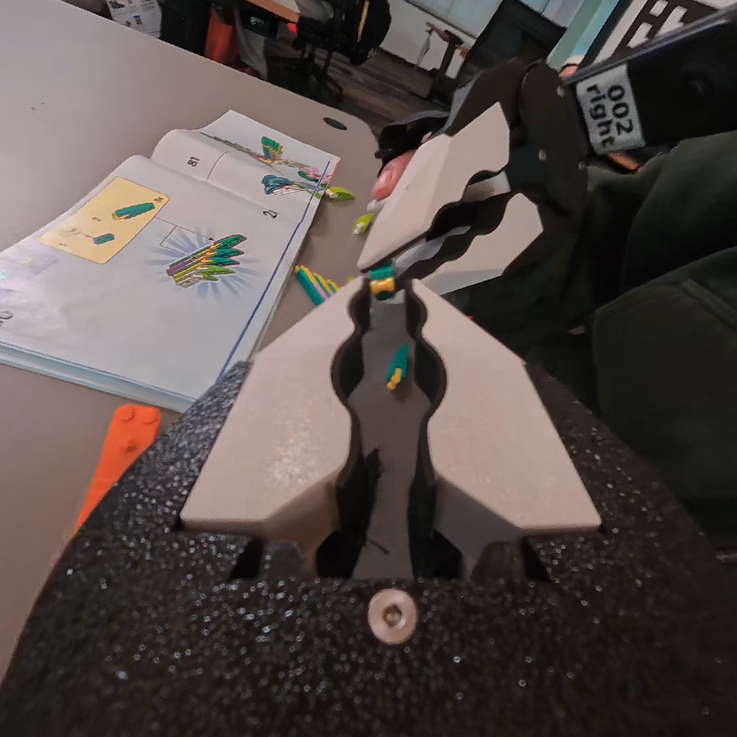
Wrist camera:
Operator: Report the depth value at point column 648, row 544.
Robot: Roughly 6.2 centimetres.
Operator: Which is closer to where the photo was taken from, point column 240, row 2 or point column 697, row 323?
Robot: Point column 697, row 323.
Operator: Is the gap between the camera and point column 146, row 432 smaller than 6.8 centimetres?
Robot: No.
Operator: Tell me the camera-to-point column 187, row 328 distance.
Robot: Roughly 22.0 centimetres.
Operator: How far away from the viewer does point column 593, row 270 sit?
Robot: Roughly 34.9 centimetres.
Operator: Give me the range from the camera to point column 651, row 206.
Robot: Roughly 29.2 centimetres.
